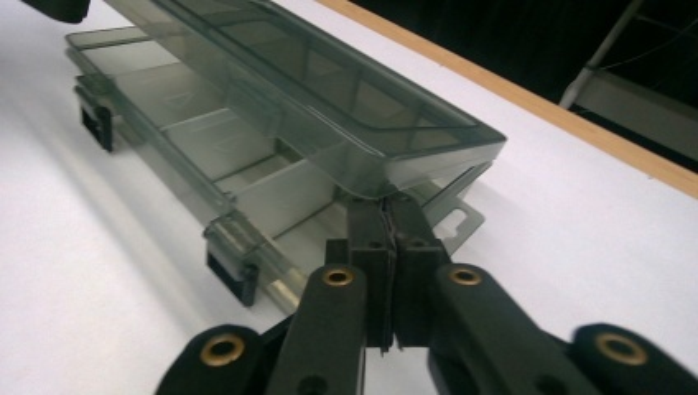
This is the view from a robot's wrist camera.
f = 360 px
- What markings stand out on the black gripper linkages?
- Brass-colored rings at the joints
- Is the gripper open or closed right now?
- The gripper is closed.
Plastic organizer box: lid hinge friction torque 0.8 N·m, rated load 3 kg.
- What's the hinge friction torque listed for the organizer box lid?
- The lid hinge friction torque is listed as 0.8 N·m.
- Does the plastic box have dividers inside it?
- Yes, it does.
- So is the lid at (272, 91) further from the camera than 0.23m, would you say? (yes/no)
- No
